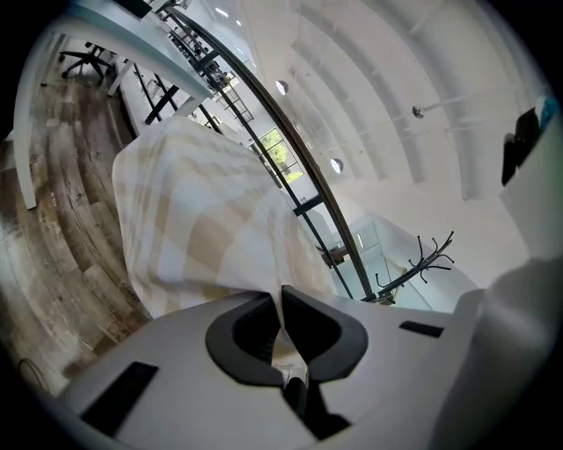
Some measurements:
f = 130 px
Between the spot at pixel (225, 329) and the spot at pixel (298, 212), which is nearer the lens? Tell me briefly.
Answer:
That would be the spot at pixel (225, 329).
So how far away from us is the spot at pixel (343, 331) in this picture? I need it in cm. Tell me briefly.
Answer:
Roughly 5.0 centimeters from the viewpoint.
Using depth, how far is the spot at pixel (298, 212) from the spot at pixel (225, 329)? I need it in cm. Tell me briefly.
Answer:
Around 83.1 centimeters.
